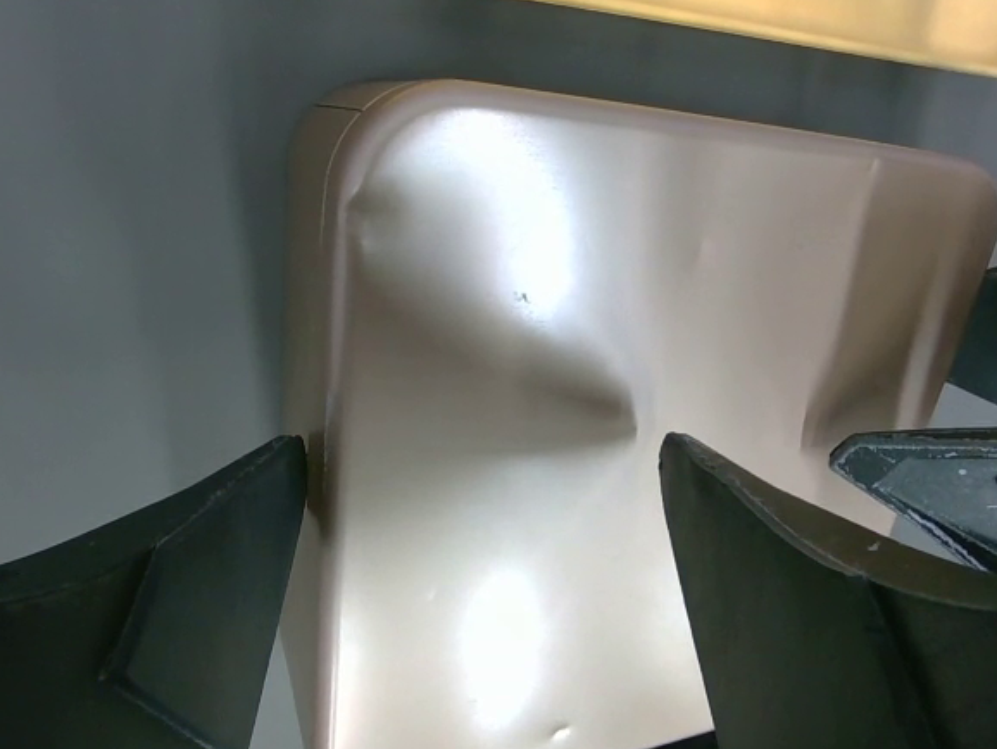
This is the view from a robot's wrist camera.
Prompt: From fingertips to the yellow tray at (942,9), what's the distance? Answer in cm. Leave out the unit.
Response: 23.0

